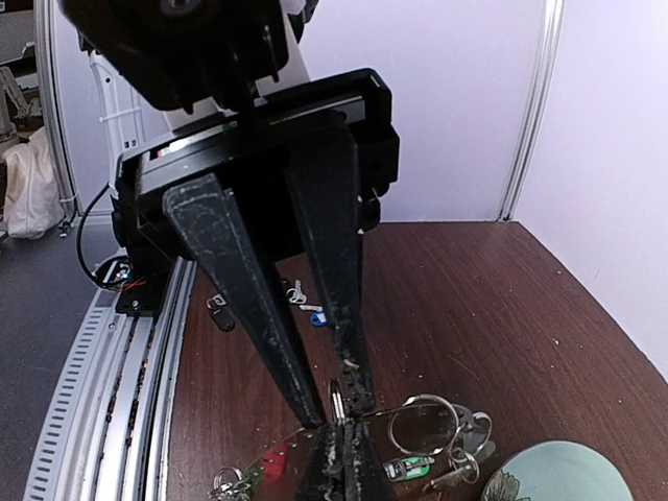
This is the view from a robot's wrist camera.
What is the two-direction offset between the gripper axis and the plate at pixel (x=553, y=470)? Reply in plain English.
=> The alignment correction needed for the plate at pixel (x=553, y=470) in the gripper frame is 226 millimeters to the right and 239 millimeters down.
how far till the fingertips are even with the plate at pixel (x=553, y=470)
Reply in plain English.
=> In the pointing direction, the distance still to close between the jaws and the plate at pixel (x=553, y=470) is 98 millimeters.
